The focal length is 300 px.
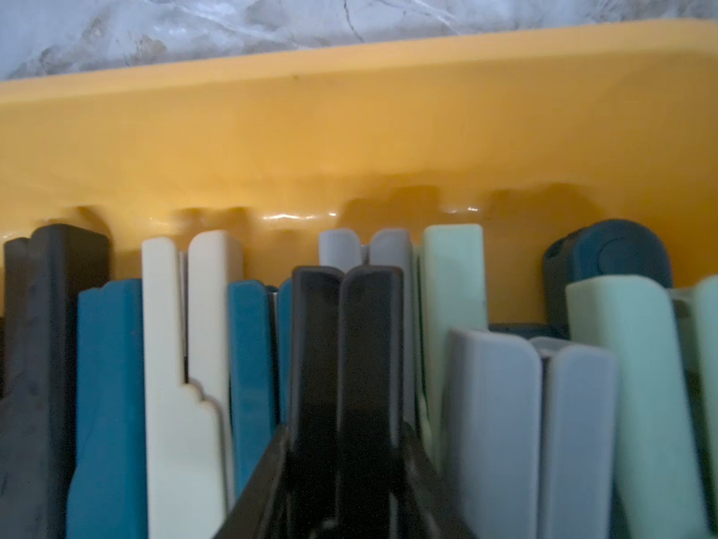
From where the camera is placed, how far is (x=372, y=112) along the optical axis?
9.4 centimetres

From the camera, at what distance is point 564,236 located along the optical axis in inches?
5.33

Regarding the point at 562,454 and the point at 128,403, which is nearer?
the point at 562,454

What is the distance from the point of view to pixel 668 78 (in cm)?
8.3

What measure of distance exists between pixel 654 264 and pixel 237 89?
0.143 m

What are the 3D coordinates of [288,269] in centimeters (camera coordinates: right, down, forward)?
(-3.4, 0.0, 14.1)

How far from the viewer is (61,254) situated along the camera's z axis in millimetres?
122

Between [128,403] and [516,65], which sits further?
[128,403]

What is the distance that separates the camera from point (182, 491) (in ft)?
0.341

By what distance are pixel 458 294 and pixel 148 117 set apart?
0.373ft

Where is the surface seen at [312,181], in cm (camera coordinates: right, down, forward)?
(-2.0, -3.4, 12.6)

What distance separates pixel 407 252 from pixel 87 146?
0.394ft

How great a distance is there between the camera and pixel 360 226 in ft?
0.467

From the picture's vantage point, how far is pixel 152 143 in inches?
4.01

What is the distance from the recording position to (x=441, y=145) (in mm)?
108

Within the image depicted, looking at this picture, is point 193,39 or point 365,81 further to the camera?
point 193,39
